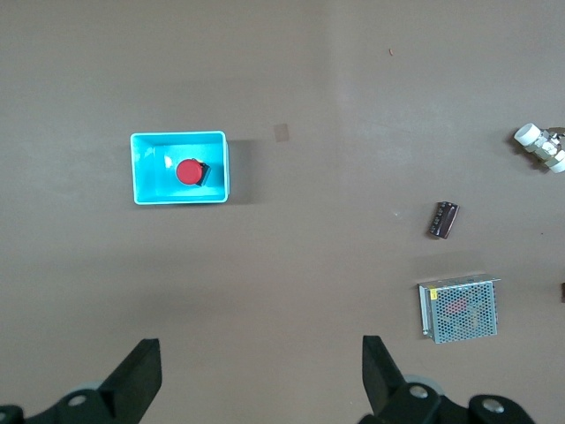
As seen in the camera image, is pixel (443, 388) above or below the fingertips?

below

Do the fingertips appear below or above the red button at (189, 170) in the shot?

below

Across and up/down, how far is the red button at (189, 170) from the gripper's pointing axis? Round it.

left by 13 centimeters / up by 10 centimeters

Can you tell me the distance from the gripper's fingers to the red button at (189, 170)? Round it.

about 40 centimeters

